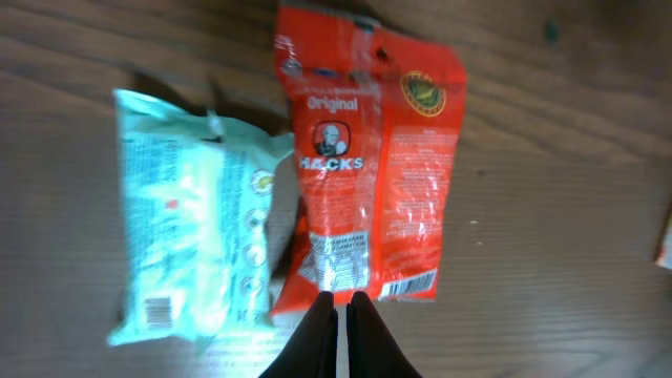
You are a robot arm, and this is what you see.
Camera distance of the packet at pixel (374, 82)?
0.170 metres
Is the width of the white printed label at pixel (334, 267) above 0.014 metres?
yes
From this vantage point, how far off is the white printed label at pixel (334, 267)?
0.174 metres
